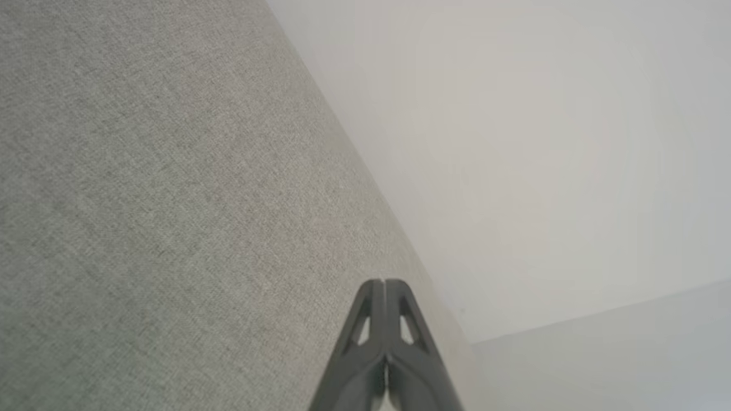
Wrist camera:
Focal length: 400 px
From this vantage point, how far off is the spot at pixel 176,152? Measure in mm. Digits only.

215

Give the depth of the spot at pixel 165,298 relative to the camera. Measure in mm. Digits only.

173

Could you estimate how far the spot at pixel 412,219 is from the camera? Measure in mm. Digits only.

685

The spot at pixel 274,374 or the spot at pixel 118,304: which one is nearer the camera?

spot at pixel 118,304

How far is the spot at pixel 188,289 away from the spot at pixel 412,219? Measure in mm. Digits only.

526

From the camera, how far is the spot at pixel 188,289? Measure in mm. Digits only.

184

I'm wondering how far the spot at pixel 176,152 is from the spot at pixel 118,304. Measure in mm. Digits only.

87

